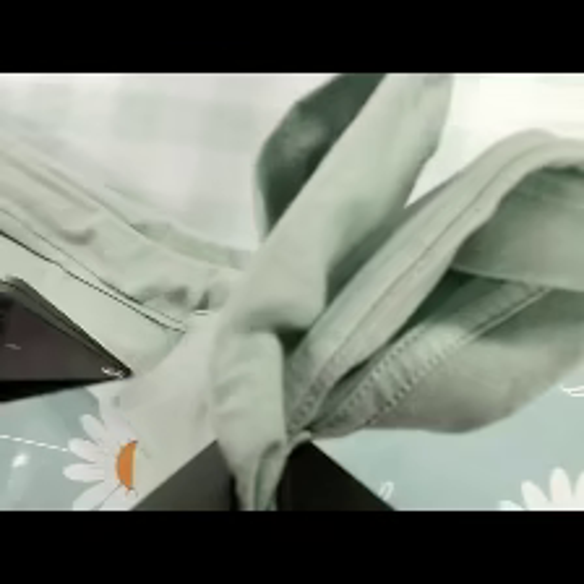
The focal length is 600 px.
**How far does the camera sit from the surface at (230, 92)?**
Approximately 47.8 cm

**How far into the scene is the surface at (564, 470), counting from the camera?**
Approximately 40.8 cm

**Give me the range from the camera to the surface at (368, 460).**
Approximately 42.8 cm

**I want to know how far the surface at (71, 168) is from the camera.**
Approximately 49.5 cm

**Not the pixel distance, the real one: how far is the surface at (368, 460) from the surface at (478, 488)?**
Approximately 7.6 cm

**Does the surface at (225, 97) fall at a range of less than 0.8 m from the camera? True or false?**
True

